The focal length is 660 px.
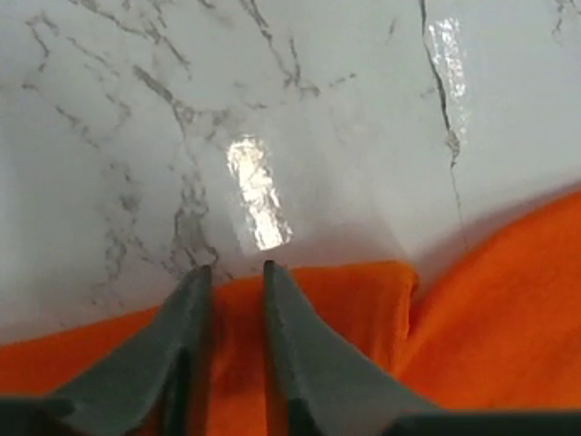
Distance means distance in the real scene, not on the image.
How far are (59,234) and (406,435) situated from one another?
12.5 cm

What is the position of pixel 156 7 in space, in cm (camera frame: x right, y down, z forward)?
(-3.0, -4.6, 14.3)

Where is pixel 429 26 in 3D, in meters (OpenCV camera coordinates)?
(0.035, -0.048, 0.167)

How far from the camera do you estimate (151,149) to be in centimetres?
15.0

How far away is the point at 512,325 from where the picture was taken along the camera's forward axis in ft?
0.63

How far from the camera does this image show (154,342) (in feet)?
0.32

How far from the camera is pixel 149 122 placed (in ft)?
0.48

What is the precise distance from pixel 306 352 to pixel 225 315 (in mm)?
62

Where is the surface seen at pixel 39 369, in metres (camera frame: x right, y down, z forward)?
(-0.054, 0.033, 0.140)

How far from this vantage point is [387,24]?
0.16 metres

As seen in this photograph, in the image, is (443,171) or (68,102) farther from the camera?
(443,171)

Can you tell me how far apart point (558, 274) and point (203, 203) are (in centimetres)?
10.7

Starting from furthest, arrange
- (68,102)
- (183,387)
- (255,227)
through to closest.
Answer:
(255,227), (68,102), (183,387)

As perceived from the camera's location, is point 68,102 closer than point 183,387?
No

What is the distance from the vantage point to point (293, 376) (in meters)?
0.09

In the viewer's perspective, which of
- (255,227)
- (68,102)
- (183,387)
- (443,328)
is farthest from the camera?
(443,328)

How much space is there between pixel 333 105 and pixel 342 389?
9.5 centimetres

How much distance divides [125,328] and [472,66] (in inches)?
4.30

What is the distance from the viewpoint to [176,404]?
7.5 cm

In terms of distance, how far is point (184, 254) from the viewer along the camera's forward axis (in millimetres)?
158

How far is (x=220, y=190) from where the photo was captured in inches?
6.20

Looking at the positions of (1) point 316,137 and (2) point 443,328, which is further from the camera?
(2) point 443,328

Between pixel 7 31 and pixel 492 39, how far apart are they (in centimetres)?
11.9
